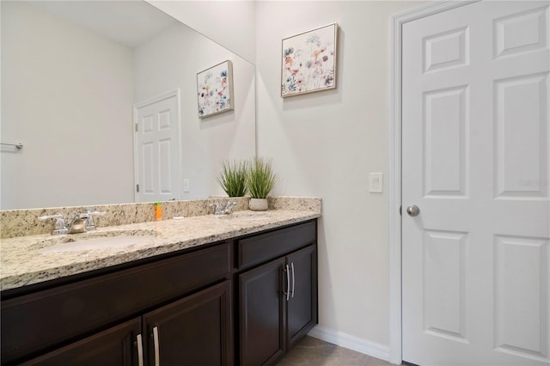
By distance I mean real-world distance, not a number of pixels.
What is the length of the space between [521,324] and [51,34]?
8.38ft

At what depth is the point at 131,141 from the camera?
4.90ft

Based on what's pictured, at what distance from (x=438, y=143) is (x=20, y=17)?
79.7 inches

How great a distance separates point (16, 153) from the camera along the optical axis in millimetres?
1114

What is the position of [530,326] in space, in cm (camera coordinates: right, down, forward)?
(125, 70, 138)

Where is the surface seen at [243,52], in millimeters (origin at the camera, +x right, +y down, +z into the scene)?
(-242, -1004, 2186)

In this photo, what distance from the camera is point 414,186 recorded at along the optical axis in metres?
1.65

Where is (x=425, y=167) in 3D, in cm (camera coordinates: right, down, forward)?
(86, -9, 162)

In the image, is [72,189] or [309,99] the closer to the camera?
[72,189]

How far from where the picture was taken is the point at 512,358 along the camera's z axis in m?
1.42

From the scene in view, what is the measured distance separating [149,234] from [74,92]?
74 cm

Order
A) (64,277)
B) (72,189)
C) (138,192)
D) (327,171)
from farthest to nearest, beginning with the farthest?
(327,171) > (138,192) > (72,189) > (64,277)

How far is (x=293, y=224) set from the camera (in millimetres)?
1698

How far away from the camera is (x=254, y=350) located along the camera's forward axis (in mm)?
1356

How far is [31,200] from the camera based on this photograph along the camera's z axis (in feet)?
3.77

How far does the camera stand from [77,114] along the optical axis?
4.24 feet

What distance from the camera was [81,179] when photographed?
1.30 m

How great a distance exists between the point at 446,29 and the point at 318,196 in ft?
3.96

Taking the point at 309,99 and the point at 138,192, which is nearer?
the point at 138,192

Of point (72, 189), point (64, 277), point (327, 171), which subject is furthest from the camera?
point (327, 171)

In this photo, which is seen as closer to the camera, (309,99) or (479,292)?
(479,292)

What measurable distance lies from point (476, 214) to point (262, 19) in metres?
2.02

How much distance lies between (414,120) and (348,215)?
69 centimetres
